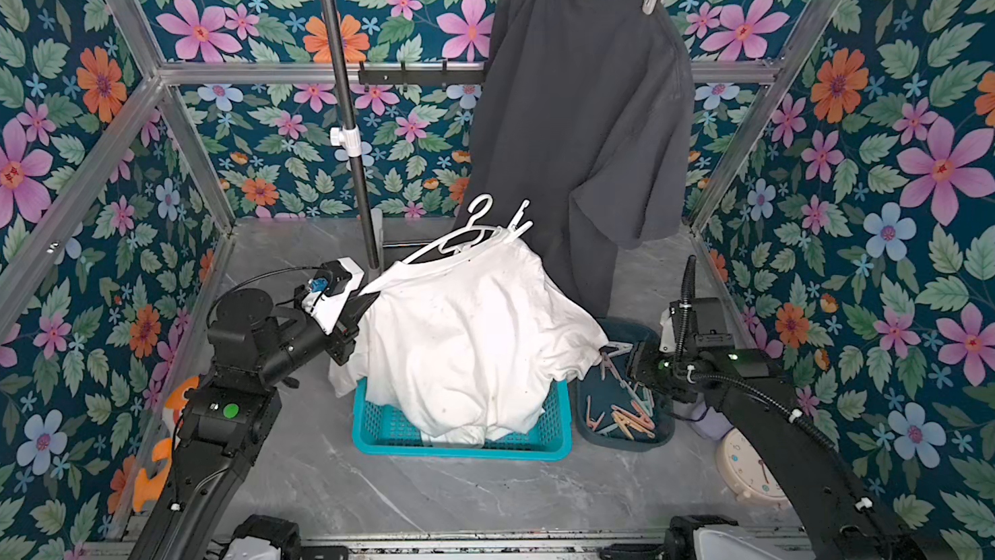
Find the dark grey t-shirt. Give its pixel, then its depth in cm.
(582, 131), 71.0 cm
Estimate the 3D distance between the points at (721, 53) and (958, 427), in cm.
69.7
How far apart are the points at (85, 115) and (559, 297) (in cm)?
84.2
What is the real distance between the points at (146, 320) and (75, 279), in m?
0.197
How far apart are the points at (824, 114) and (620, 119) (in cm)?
48.3
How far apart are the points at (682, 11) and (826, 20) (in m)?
0.242
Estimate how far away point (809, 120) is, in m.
0.914
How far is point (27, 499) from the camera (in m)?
0.683
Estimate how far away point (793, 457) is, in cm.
48.0
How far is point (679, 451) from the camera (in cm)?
87.4
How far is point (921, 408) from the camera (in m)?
0.709
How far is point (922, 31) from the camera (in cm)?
69.5
